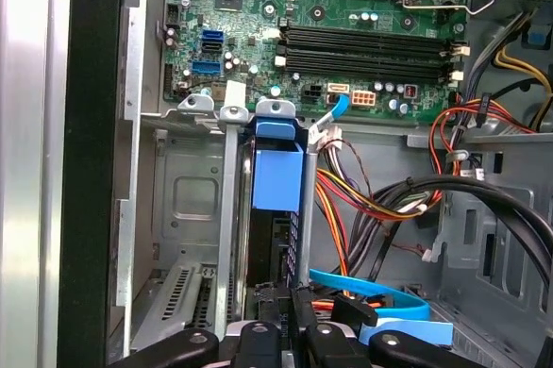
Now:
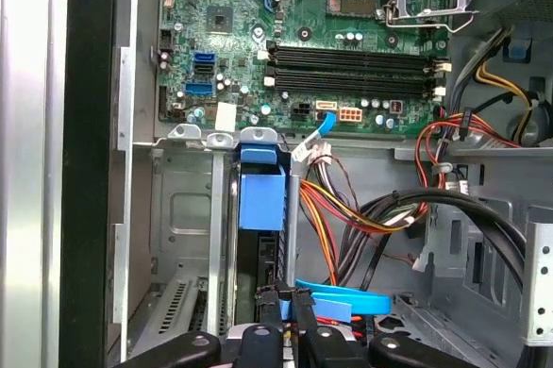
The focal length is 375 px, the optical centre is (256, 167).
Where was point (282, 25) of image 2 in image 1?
[294, 3]
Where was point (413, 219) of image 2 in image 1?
[426, 207]
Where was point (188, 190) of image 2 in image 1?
[192, 174]
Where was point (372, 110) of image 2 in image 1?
[385, 95]
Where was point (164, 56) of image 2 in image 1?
[170, 32]
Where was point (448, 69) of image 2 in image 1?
[466, 53]
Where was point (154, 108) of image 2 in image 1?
[159, 87]
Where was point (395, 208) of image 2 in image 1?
[409, 195]
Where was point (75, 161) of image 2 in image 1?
[77, 130]
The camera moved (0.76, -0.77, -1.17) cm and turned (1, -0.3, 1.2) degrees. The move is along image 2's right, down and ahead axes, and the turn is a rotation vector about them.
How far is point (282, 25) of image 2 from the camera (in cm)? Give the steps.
Same point in image 1: (294, 3)
Lens distortion: small
Corrected for the turn = (294, 3) rotated by (-1, 0.3, -1.2) degrees = (292, 10)
Disparity in y = 10 - 25 = -15 px
Pixels from centre = 10 - 167 = -157 px
Depth = (focal length × move down - pixels from centre × move ahead) / disparity = (375 × (-0.77) - (-157) × (-1.17)) / (-15) = (-288.75 - 183.69) / (-15) = -472.44 / (-15) = 31.5 cm
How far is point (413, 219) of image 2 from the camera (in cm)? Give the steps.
Same point in image 1: (426, 207)
Lens distortion: small
Corrected for the turn = (426, 207) rotated by (-1, 0.3, -1.2) degrees = (430, 210)
Disparity in x = 430 - 413 = 17 px
Pixels from centre = 430 - 256 = 174 px
Depth = (focal length × move right - pixels from centre × move ahead) / disparity = (375 × 0.76 - 174 × (-1.17)) / 17 = (285 - (-203.58)) / 17 = 488.58 / 17 = 28.7 cm
